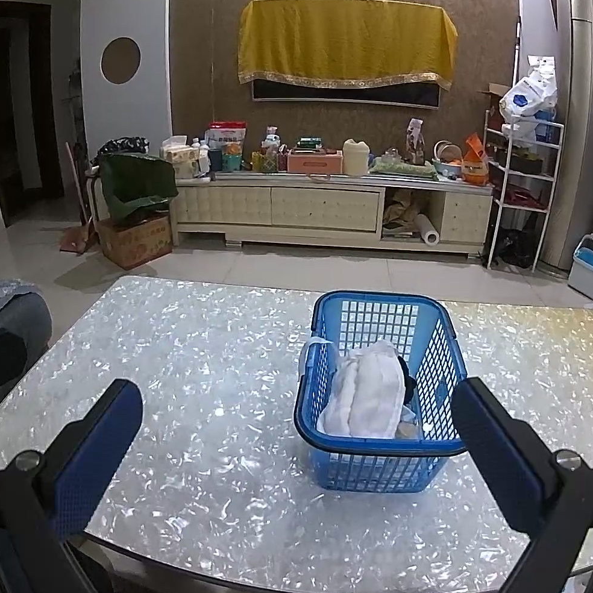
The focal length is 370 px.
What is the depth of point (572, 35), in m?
1.221
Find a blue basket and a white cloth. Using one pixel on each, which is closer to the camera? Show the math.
Blue basket: pixel (350, 319), depth ≈ 52.6 cm
White cloth: pixel (367, 395), depth ≈ 38.2 cm
Compare the depths: 38.2 < 52.6
Closer: white cloth
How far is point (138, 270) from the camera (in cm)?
176.5
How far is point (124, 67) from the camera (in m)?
1.881
